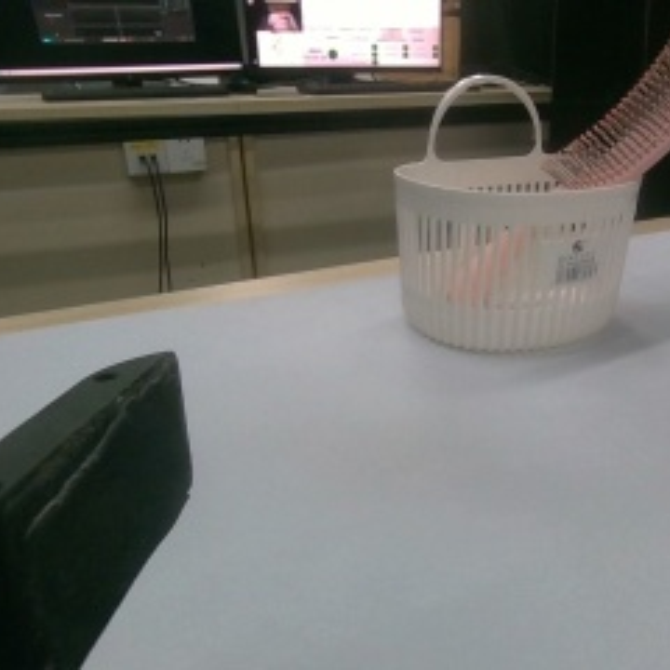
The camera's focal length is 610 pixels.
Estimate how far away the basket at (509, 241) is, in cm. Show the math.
Actual size ~ 14.2 cm
Opposite edges: (398, 195), (625, 241)
Size in pixels = sqrt((625 - 398)**2 + (241 - 195)**2) = 232 px
Distance from the camera = focal length * actual size / size in pixels = 610 * 14.2 / 232 = 37.3 cm
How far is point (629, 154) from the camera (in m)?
0.387
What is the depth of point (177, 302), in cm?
64.9
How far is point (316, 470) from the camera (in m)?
0.275
